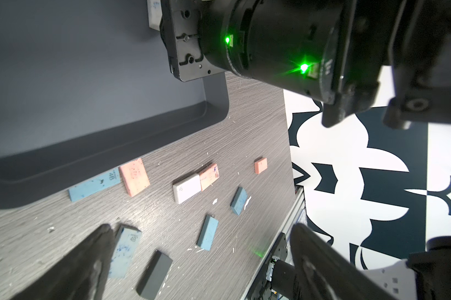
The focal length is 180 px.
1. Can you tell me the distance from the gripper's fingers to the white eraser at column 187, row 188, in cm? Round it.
The white eraser at column 187, row 188 is located 17 cm from the end effector's fingertips.
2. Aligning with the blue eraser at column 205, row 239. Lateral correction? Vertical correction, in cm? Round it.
The in-plane displacement between the gripper axis and the blue eraser at column 205, row 239 amounts to 1 cm right and 19 cm down.
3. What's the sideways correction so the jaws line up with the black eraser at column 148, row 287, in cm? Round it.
The side offset from the fingertips to the black eraser at column 148, row 287 works out to 6 cm left.
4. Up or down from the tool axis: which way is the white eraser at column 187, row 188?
In the end effector's frame, pointing straight at the white eraser at column 187, row 188 requires the gripper to move down.
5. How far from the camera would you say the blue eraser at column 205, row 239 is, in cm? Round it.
The camera is separated from the blue eraser at column 205, row 239 by 29 cm.
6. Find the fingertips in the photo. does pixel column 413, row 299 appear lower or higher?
In the photo, pixel column 413, row 299 appears lower than the fingertips.
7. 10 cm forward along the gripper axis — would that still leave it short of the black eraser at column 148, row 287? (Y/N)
N
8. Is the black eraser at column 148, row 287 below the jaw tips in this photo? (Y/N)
Y.
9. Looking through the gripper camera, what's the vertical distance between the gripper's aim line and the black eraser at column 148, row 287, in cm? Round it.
The end-effector-frame vertical offset from the gripper line to the black eraser at column 148, row 287 comes out to 17 cm down.
